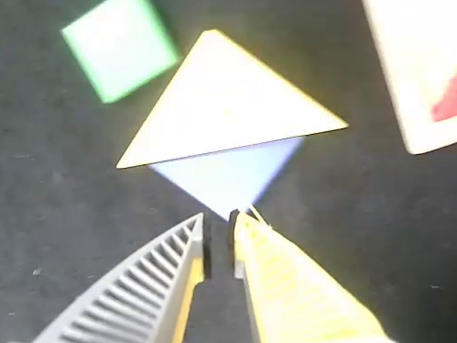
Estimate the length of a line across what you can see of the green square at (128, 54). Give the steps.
Physical size ≈ 3.6 cm
Endpoints: (98, 5), (145, 82)
Size in pixels = √((145 - 98)² + (82 - 5)²) = 90 px
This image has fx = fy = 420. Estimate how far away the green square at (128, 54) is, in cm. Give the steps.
Distance from the camera = focal length × physical size / size in pixels = 420 × 3.6 / 90 = 16.8 cm
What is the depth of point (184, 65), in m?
0.18
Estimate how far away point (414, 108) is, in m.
0.17
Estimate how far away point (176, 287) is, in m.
0.10
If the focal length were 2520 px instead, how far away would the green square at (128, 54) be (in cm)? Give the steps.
Distance from the camera = focal length × physical size / size in pixels = 2520 × 3.6 / 90 = 100.8 cm
